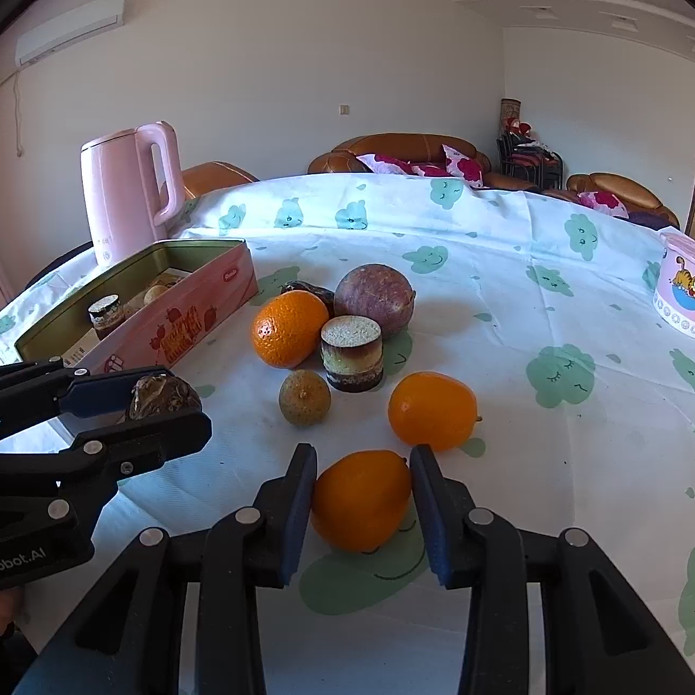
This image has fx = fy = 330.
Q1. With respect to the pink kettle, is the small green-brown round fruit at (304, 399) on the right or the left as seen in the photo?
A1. right

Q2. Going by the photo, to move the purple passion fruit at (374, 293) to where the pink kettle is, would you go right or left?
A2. left

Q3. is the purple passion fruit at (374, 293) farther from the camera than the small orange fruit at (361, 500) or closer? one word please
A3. farther

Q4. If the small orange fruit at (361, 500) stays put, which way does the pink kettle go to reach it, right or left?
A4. right

